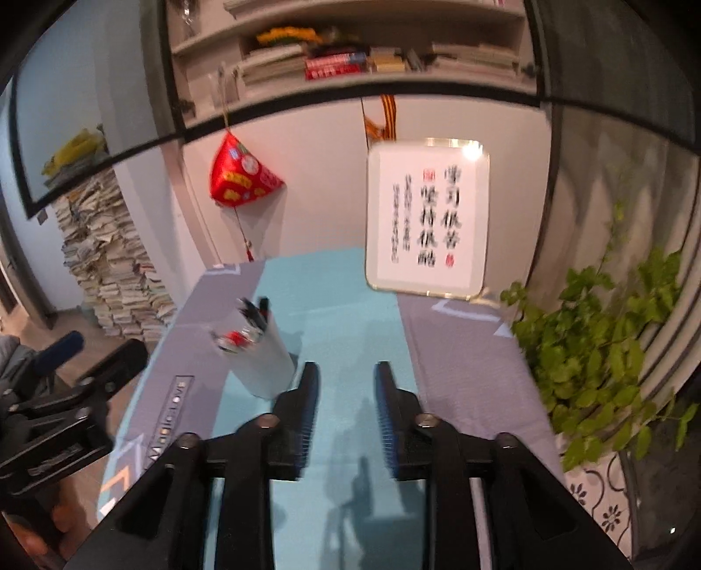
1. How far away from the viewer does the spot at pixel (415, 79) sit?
Around 477 mm
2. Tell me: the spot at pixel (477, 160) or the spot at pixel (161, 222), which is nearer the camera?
The spot at pixel (477, 160)
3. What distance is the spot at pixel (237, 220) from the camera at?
Around 728 mm
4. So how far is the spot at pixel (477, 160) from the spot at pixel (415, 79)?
Around 360 mm
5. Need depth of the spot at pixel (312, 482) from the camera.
Around 223 mm
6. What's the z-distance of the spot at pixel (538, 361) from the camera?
Around 442 mm
